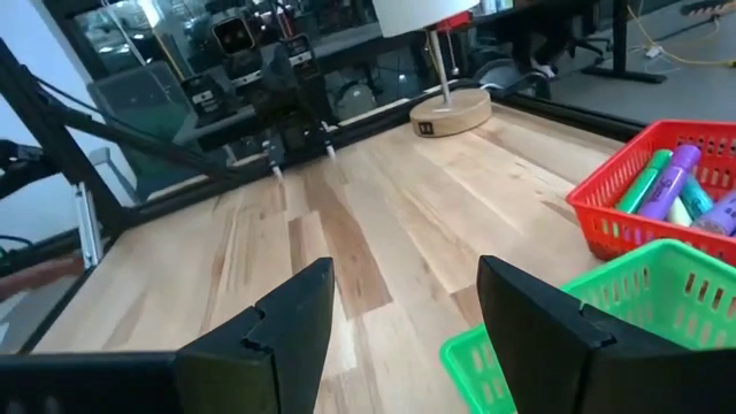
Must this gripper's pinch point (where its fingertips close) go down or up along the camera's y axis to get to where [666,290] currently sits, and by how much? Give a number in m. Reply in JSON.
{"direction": "down", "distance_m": 0.031}

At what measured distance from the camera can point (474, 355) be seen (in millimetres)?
203

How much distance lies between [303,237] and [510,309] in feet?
1.306

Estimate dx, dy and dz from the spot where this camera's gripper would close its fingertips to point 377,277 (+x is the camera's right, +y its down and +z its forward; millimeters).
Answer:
(-9, 49, 247)

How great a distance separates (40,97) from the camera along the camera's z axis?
0.566 meters

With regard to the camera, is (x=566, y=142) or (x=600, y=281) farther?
(x=566, y=142)

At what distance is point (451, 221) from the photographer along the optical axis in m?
0.399

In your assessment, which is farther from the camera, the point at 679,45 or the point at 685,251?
the point at 679,45

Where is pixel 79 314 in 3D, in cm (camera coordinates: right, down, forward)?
(-37.2, 13.5, 46.4)

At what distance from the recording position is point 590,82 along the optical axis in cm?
297.8

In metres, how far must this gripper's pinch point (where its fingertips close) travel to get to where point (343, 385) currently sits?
0.193

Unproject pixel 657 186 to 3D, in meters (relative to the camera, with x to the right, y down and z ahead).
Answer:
(0.219, -0.015, 0.289)

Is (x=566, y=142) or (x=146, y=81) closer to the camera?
(x=566, y=142)

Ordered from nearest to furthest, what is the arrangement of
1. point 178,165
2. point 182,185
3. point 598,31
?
point 178,165 < point 182,185 < point 598,31

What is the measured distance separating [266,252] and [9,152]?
0.481 meters

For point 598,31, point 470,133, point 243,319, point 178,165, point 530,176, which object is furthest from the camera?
point 598,31

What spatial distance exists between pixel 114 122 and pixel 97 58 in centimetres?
271.3

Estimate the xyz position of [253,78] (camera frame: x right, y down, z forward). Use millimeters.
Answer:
(-167, -175, 509)

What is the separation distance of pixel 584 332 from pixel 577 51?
13.527 feet

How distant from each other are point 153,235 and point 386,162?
407mm

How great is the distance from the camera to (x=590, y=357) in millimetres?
59

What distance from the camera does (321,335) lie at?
0.291ft

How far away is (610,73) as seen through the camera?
2.951 m

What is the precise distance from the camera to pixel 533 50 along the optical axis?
122.00 inches

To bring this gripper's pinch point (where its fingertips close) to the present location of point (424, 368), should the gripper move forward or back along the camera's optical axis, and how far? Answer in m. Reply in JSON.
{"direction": "forward", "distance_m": 0.149}

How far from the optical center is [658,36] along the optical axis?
3.277 m

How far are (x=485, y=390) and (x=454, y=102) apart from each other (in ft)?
1.689
